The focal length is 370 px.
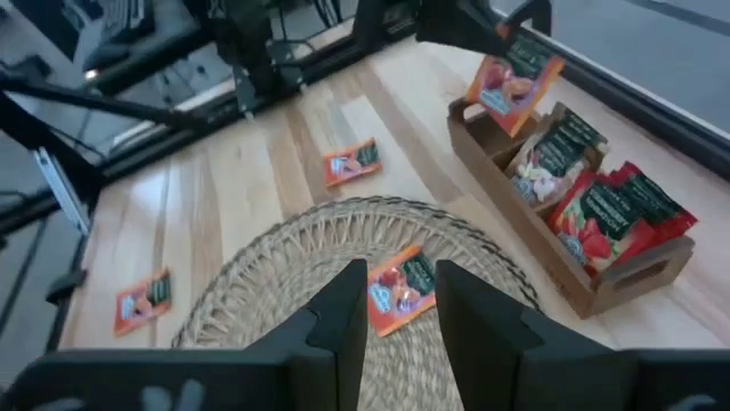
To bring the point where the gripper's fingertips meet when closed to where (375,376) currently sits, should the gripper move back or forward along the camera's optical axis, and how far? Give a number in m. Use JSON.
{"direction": "forward", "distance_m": 0.206}

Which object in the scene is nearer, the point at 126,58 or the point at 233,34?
the point at 233,34

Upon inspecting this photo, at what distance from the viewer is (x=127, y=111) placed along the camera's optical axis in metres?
0.59

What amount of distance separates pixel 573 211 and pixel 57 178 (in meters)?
0.73

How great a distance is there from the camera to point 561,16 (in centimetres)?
209.0

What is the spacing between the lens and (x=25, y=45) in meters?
3.18

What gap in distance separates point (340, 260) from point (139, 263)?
309 millimetres

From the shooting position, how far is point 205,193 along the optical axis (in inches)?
22.24

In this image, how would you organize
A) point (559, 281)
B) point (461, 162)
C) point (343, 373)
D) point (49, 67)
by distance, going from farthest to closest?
point (49, 67) > point (461, 162) > point (559, 281) > point (343, 373)

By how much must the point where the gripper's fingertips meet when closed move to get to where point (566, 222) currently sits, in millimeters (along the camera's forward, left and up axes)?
(187, -150, 7)

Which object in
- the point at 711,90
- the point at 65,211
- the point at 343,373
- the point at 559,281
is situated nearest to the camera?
the point at 343,373

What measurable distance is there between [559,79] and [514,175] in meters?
0.20

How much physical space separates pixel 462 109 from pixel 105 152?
675 mm

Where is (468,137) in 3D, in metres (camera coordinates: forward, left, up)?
(0.394, -0.108, 0.075)

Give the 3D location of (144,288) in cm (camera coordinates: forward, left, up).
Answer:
(47.6, 28.8, -10.3)

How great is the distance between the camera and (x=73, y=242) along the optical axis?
0.59 metres

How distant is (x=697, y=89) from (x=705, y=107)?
4.56 inches

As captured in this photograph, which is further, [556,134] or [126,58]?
[126,58]

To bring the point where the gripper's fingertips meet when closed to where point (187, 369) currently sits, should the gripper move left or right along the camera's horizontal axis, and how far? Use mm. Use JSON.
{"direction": "left", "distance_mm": 28}

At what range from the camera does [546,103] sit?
451 millimetres

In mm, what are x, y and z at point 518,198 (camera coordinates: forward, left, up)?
(328, -134, 9)

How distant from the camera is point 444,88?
0.54m

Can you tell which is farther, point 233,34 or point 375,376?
point 233,34

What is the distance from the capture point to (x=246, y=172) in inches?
22.12

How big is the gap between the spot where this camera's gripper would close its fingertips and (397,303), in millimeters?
250

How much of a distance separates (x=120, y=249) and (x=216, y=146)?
21.8cm

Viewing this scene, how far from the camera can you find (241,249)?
1.523 feet
